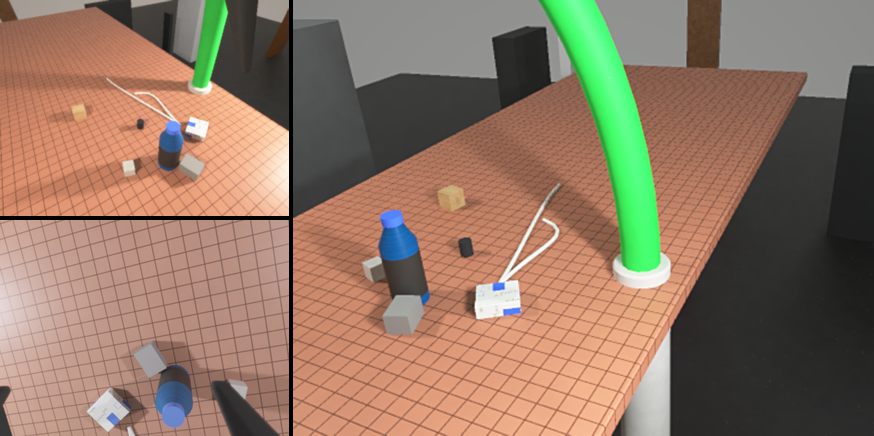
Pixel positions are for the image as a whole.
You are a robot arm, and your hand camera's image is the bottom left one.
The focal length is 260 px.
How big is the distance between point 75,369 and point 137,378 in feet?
0.416

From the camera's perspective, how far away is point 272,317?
441 mm

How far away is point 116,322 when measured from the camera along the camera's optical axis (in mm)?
477

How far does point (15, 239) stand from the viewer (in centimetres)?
48.0

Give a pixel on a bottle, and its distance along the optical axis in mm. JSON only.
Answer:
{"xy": [174, 396], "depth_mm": 358}

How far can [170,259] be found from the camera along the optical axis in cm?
44.8

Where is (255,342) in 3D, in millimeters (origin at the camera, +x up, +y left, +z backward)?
(-25, -190, -450)

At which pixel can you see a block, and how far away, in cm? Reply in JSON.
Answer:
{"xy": [150, 359], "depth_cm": 44.7}

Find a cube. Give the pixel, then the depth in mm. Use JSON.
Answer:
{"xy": [238, 387], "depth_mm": 438}

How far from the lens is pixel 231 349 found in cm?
45.7

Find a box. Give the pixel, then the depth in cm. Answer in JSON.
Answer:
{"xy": [109, 409], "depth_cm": 48.2}

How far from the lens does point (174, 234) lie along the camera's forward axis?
0.442 metres

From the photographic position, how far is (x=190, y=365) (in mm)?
471

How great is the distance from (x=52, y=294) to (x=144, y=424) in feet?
1.021

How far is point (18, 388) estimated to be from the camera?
1.728 feet

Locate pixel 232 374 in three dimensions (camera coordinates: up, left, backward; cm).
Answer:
(-8.3, -15.7, -46.3)

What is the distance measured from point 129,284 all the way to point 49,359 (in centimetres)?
22.2
